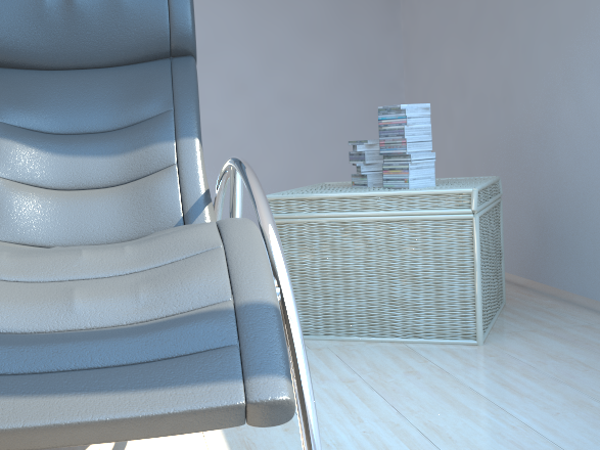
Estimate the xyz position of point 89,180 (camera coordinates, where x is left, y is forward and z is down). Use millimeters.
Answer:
(593, 2516, -125)

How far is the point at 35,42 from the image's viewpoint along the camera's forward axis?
2.70 m

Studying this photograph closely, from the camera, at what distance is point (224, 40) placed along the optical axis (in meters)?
5.20

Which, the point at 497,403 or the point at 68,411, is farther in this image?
the point at 497,403

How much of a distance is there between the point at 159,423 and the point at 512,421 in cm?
122

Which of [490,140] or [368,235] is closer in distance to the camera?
[368,235]

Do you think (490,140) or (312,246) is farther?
(490,140)

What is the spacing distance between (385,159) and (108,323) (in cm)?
195

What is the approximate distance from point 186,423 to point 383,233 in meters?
1.91

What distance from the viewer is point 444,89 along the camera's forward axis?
4821 mm

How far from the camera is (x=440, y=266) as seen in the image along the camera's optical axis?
119 inches

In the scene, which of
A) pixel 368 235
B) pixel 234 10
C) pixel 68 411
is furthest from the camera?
pixel 234 10

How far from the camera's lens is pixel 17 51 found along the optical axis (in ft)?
8.81

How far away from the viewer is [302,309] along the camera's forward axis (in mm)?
3201

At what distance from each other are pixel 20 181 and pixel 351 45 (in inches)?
127

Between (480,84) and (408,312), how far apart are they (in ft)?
5.45

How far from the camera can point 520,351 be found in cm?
291

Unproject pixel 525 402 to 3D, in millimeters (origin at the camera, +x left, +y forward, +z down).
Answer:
(-572, 2375, 451)

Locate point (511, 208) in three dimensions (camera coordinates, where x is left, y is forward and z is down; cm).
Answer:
(-93, 413, -8)

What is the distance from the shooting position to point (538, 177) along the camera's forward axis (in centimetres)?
386

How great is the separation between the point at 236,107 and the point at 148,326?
3.92 m

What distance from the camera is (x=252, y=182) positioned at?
6.36ft

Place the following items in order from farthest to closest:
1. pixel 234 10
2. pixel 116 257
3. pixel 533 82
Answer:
pixel 234 10 → pixel 533 82 → pixel 116 257
